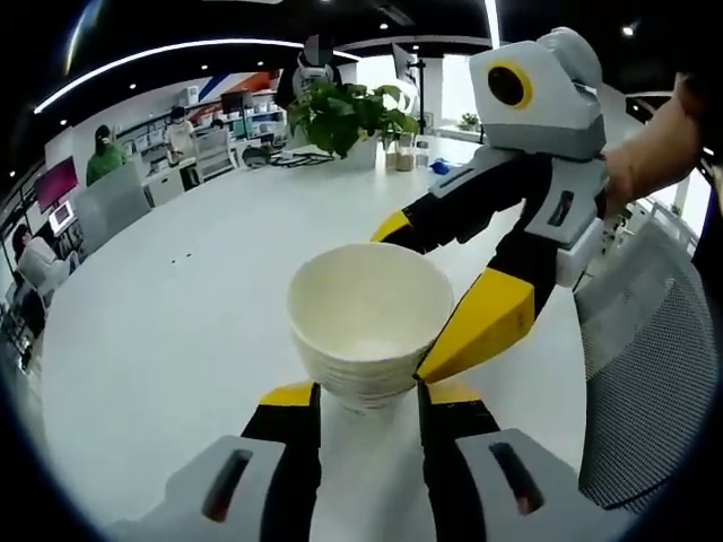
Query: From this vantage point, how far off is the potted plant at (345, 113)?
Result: approximately 526 mm
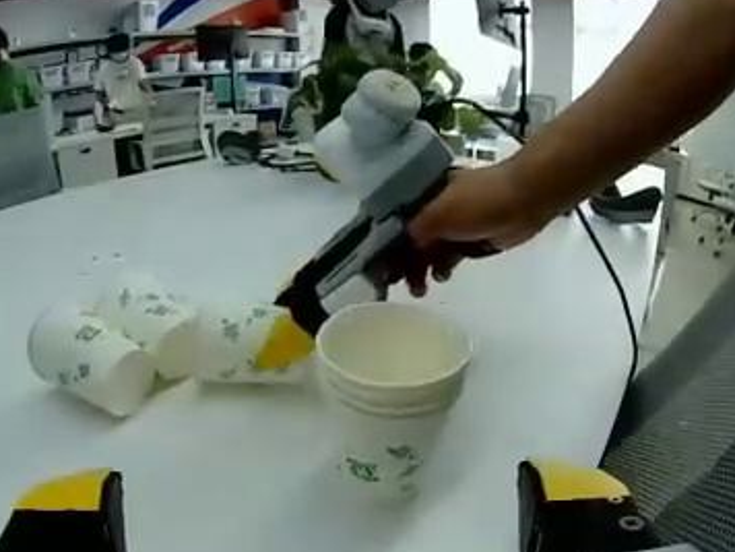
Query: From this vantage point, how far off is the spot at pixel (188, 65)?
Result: approximately 4717 mm
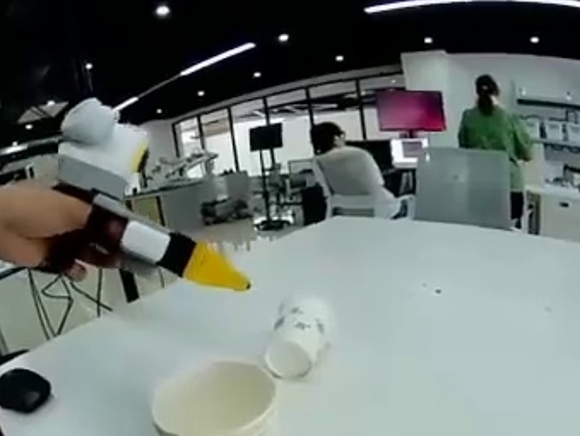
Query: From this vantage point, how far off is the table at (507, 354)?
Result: approximately 363 mm
